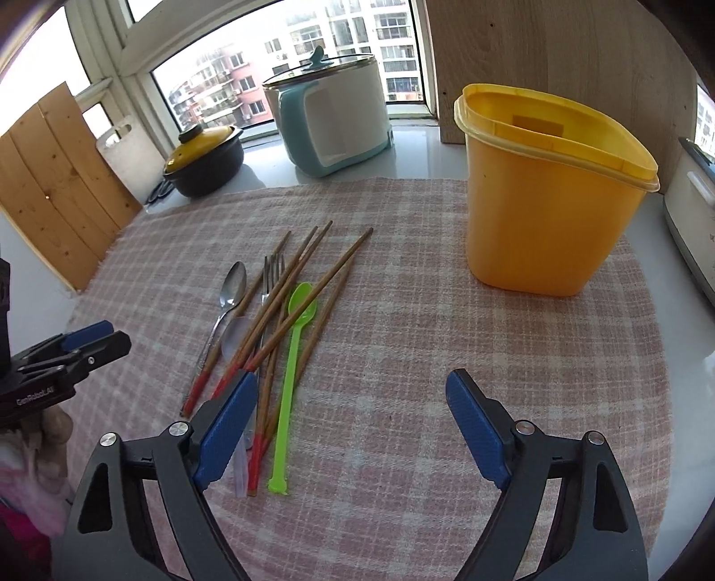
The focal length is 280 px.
**Farther one, the green plastic spoon near (293, 340) or the yellow tub near (542, 209)?**
The green plastic spoon

**Give the depth of the spot at (239, 506) relative to the camera.**
About 15.0 cm

**camera to the spot at (435, 356) distance pls**
About 19.1 cm

**I'd like to know the distance between the green plastic spoon near (293, 340) and the spot at (184, 220).**
About 33.6 cm

**Answer this for the image: the spot at (184, 411) closer to the camera than the spot at (184, 220)?**
Yep

**Check if the spot at (354, 360) is closer to camera than the spot at (490, 202).**
Nope

**At what distance from the camera does the spot at (248, 489) appear?**
About 15.6 cm

